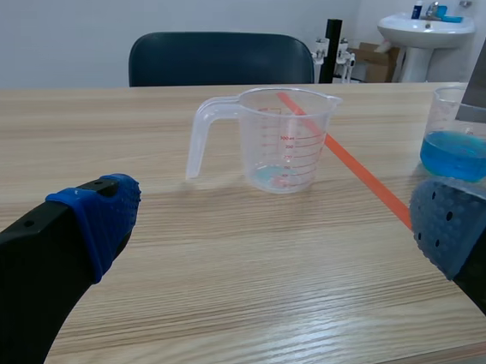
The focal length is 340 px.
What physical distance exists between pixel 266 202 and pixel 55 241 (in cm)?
25.6

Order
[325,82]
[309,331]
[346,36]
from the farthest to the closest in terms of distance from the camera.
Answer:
[346,36] → [325,82] → [309,331]

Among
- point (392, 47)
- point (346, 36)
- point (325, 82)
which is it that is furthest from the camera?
point (392, 47)

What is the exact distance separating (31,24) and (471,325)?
1792 mm

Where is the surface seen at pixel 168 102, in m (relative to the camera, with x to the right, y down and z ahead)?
(-0.126, -0.135, 0.576)

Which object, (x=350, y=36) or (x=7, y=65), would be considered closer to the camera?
(x=7, y=65)

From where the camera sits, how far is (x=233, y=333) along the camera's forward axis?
198 mm

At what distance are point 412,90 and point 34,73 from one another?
1.573m

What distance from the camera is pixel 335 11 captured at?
2187 mm

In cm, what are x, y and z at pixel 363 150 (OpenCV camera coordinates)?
(15.8, -4.1, 44.3)

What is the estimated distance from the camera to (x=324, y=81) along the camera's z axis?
2076 mm

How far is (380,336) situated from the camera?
0.658 feet

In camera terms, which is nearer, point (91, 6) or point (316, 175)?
point (316, 175)

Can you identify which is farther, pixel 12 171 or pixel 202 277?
pixel 12 171

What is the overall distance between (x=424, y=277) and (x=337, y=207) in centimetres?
10.1

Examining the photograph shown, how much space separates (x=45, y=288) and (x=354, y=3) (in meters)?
2.593

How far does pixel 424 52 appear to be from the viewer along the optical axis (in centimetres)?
236.2

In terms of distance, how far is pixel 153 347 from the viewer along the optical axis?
188mm

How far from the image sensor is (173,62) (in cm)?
76.4

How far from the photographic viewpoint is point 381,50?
248.4 cm

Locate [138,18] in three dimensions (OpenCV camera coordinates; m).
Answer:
(-0.504, -0.790, 1.645)

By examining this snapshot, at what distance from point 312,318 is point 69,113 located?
0.468 metres

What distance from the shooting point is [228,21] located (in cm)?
187.4
